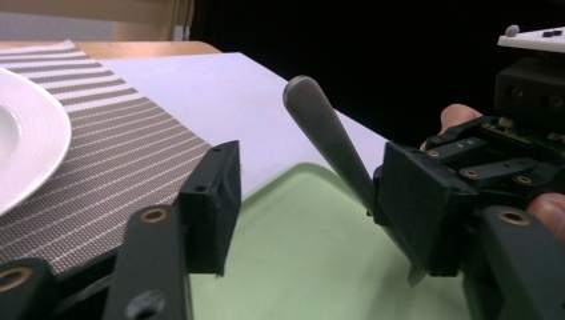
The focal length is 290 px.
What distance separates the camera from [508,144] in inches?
6.48

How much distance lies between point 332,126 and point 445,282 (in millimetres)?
246

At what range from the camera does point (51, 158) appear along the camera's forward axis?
0.599 feet

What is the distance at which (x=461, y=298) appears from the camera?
0.26 meters

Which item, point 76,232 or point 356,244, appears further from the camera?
point 356,244

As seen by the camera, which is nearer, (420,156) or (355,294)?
(420,156)

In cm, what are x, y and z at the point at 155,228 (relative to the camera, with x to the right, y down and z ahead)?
(-2.8, 1.5, 6.4)

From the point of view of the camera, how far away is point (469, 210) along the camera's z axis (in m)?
0.07

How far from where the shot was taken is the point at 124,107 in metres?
0.31

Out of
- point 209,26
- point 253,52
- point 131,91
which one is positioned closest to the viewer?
point 131,91

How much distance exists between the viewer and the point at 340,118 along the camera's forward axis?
507 millimetres

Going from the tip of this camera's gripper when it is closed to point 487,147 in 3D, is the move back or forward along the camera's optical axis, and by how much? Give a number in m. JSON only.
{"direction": "forward", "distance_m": 0.058}

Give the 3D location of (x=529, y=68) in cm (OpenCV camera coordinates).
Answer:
(13.8, -5.1, 16.0)

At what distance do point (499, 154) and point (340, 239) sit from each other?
0.14 meters

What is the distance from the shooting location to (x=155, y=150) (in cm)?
27.6

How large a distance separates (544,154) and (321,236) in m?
0.17

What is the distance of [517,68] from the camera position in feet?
0.54

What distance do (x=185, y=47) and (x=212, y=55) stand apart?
7.7 cm

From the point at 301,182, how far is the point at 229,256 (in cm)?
12.8

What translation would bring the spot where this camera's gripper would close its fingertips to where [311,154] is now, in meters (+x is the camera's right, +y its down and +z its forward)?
(0.027, -0.010, 0.266)

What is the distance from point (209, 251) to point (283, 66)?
1218 millimetres

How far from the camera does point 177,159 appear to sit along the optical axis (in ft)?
0.91

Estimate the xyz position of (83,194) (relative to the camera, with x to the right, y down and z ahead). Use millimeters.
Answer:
(-146, 25, 210)

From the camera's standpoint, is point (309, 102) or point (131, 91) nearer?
point (309, 102)

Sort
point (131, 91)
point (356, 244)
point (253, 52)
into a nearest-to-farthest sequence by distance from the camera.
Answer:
point (356, 244), point (131, 91), point (253, 52)

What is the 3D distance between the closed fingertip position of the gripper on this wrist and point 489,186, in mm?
93

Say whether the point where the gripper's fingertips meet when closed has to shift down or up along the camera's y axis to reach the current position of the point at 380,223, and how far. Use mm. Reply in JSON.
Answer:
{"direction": "down", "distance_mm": 28}
